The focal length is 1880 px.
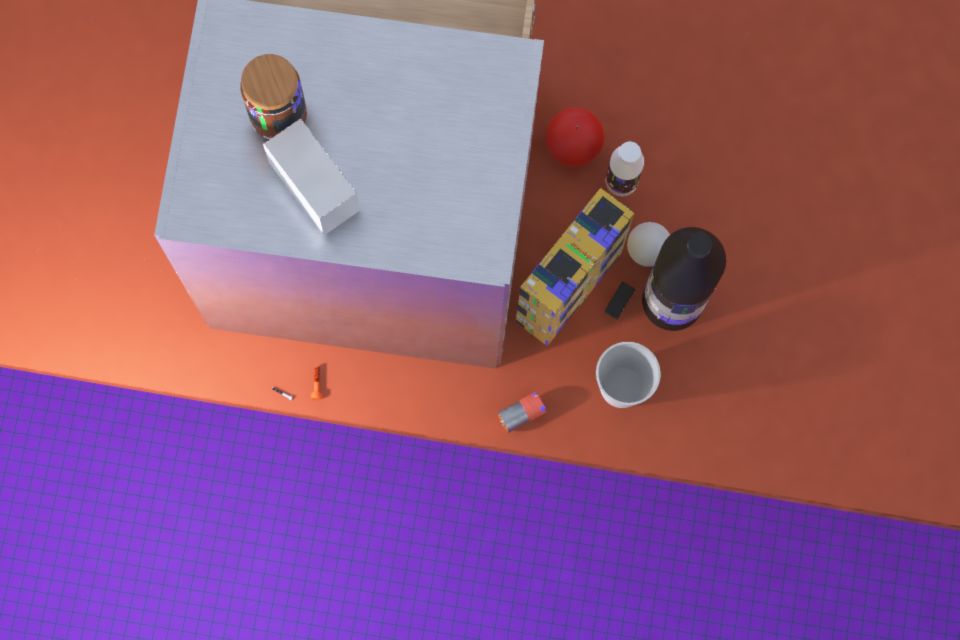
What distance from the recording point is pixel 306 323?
2543 millimetres

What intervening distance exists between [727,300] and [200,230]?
840 millimetres

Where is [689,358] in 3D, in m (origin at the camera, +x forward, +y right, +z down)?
(2.668, 0.297, 0.055)

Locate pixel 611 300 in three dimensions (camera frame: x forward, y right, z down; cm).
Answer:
(267.2, 18.7, -2.8)

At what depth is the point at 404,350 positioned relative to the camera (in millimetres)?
2626

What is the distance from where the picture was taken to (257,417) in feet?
10.763

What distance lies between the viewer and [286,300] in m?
2.423

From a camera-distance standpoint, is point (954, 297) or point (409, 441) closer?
point (954, 297)

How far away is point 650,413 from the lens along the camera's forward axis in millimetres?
2649

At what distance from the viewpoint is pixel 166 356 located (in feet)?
8.724

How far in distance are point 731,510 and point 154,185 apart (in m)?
1.177

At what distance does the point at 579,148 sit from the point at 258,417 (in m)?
0.911

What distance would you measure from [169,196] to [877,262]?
106.0cm

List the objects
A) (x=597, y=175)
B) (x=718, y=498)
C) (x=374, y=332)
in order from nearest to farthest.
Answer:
(x=374, y=332)
(x=597, y=175)
(x=718, y=498)

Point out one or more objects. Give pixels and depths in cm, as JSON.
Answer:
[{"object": "block", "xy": [619, 300], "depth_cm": 267.2}, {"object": "bottle", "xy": [625, 169], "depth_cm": 261.6}]

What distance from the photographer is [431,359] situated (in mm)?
2661

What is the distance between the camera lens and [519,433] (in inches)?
103.97

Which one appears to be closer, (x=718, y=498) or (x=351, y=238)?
(x=351, y=238)
